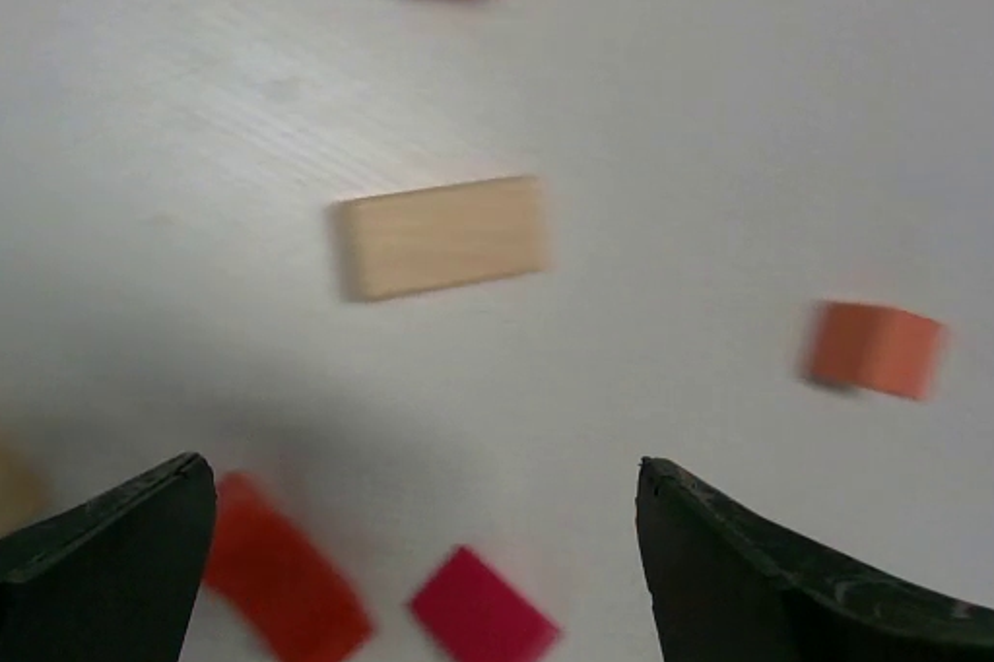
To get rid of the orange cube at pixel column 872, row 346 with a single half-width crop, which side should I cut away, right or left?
right

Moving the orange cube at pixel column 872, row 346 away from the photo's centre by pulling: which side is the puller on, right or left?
right

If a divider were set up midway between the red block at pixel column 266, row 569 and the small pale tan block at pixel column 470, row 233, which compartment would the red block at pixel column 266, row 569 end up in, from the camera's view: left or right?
left

